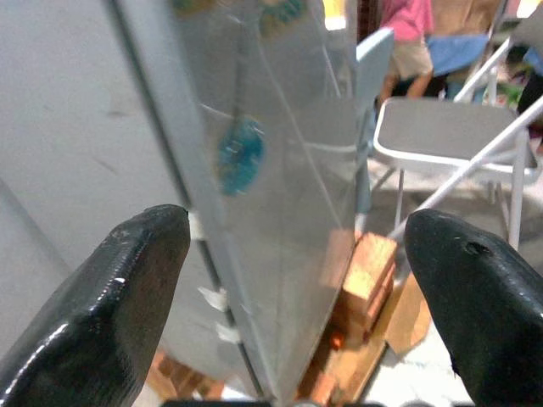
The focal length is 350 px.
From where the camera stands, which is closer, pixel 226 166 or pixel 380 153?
pixel 226 166

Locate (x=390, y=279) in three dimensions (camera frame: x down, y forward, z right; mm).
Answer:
(202, 913, 309)

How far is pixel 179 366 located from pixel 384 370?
481 millimetres

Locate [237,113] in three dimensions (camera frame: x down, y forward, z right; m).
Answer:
(-0.075, 0.288, -0.030)

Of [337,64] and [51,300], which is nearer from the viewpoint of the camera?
[51,300]

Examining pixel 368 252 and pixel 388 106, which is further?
pixel 388 106

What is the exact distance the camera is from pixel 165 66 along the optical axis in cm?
22.3

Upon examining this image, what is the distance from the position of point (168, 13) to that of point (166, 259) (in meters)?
0.182

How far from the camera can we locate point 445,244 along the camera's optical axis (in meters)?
0.082

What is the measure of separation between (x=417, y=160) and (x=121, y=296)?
2.774 feet

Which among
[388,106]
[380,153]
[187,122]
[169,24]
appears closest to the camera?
[169,24]

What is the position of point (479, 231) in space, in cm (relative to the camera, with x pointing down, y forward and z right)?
(0.6, 7.6, 4.6)

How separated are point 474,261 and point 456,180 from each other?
826 millimetres

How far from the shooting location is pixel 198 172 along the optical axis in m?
0.273

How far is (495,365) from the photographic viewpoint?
65 mm

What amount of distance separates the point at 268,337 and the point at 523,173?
66.7 cm

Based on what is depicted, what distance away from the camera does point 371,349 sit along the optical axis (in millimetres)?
821

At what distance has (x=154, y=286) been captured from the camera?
2.95 inches

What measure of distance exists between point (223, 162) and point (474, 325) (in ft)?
0.776

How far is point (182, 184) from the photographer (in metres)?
0.288

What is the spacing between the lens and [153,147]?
270 mm

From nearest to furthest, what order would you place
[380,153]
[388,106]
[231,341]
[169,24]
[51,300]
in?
[51,300] → [169,24] → [231,341] → [380,153] → [388,106]

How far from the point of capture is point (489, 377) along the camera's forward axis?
6.7cm
